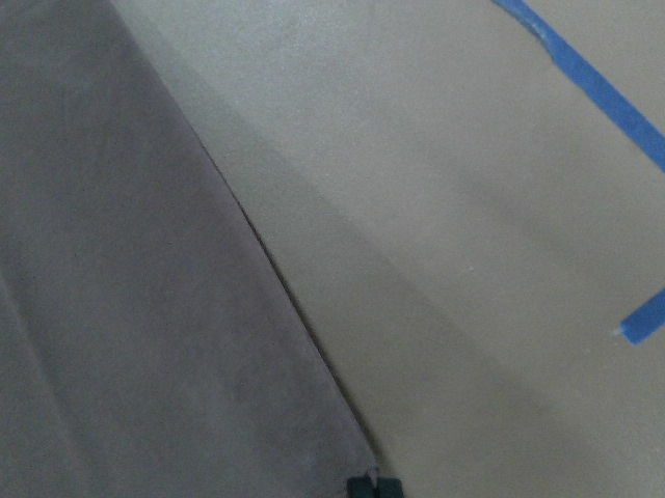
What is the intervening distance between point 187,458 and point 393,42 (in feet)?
0.67

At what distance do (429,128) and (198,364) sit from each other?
14.4 cm

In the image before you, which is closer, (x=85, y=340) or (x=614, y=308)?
(x=614, y=308)

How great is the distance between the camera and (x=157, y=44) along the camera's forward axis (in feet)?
0.79

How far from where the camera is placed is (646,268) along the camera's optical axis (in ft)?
0.61

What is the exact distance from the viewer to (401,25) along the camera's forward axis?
0.718ft

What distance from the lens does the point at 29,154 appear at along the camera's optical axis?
0.24 meters

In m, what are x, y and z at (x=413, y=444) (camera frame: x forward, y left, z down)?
(0.195, -0.032, 0.080)

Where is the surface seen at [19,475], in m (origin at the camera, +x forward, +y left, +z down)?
(0.223, 0.147, 0.107)

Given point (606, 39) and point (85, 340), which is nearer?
point (606, 39)

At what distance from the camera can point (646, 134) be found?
7.63 inches

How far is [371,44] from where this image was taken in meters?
0.22

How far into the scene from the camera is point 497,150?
0.668ft

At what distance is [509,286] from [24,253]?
228mm

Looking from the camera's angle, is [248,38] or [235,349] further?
[248,38]

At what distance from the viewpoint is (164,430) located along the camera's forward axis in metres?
0.21

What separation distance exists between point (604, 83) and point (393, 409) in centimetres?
16.1

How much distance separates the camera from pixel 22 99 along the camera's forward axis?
0.25m

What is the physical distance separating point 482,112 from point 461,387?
116 millimetres

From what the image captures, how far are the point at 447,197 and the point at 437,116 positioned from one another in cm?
3.6

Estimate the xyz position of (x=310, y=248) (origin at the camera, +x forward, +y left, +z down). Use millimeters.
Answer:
(213, 11, 0)
